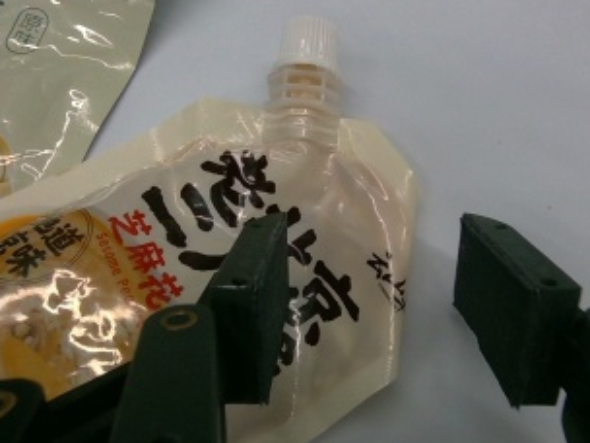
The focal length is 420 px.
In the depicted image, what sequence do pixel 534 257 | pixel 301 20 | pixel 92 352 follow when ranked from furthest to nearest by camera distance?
pixel 301 20 → pixel 92 352 → pixel 534 257

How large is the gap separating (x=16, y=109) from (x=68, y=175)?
0.025 m

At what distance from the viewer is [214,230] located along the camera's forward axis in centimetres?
11.7

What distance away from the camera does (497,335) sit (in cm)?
7.4

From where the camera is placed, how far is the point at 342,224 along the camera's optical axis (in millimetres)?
117

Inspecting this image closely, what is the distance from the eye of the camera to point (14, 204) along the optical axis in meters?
0.125

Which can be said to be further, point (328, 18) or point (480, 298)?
point (328, 18)

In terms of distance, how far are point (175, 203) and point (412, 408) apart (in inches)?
3.20

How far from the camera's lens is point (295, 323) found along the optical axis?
0.108m

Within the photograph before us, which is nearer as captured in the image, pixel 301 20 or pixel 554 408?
pixel 554 408

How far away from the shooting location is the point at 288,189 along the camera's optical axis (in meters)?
0.121

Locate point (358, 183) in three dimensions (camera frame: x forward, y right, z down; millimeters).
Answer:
(122, 19, -11)

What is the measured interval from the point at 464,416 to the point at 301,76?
10.4 centimetres

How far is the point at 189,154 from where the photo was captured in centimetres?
12.8

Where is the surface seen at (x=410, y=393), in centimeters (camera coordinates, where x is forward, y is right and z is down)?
(10.2, 2.9, 4.2)

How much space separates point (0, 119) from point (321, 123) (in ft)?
0.303

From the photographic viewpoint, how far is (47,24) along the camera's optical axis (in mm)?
142

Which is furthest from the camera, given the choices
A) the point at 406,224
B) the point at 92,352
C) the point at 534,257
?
the point at 406,224

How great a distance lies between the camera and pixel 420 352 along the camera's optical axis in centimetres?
10.5

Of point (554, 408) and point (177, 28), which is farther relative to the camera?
point (177, 28)

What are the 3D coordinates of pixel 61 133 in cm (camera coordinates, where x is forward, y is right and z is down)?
(13.5, -7.1, -2.7)

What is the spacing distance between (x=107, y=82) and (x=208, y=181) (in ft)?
0.177
